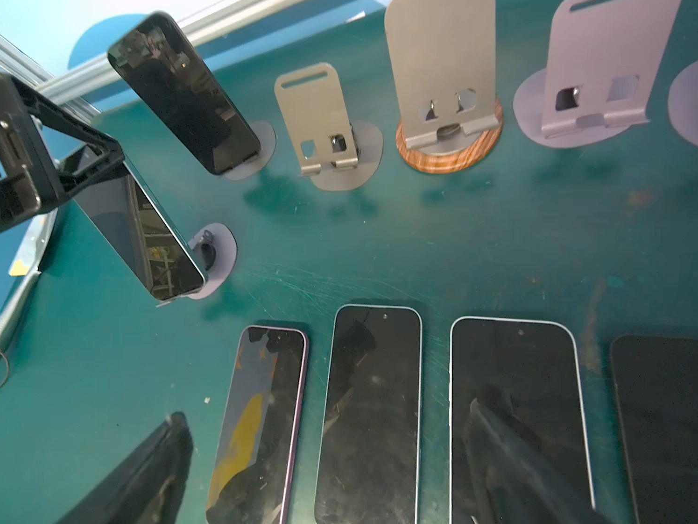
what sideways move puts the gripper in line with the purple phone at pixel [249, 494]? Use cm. 5.4 centimeters left.
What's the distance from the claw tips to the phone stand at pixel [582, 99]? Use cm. 26.0 centimeters.
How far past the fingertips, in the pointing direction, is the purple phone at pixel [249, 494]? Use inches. Approximately 3.0 inches.
